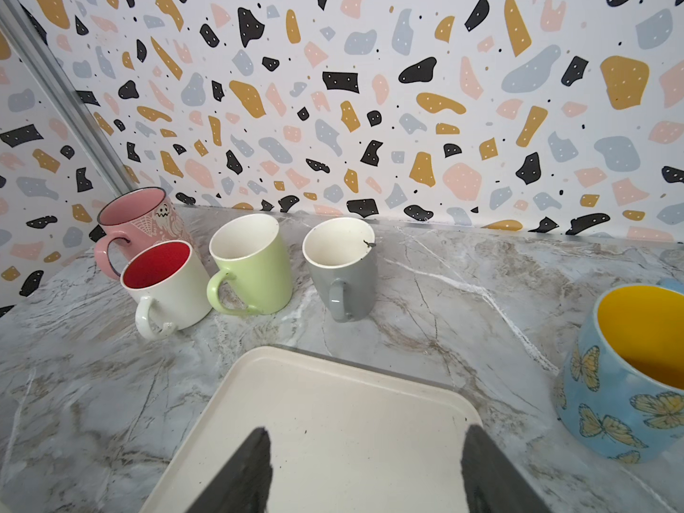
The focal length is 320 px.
<question>Is the claim 'the butterfly mug @ <656, 366> is nearer the camera than the grey mug @ <337, 246>' false?</question>
<answer>no</answer>
<question>Which horizontal direction in the camera image points from the pink mug @ <142, 220> toward the grey mug @ <337, 246>: left or right?</question>
<answer>right</answer>
<question>If this photo were flipped left-to-right, would the grey mug @ <337, 246> be to the left or right of the pink mug @ <142, 220>?</question>
<answer>left</answer>
<question>Of the statements the butterfly mug @ <656, 366> is nearer or the pink mug @ <142, 220> is nearer, regarding closeness to the lens, which one is an error?</question>
<answer>the pink mug is nearer</answer>
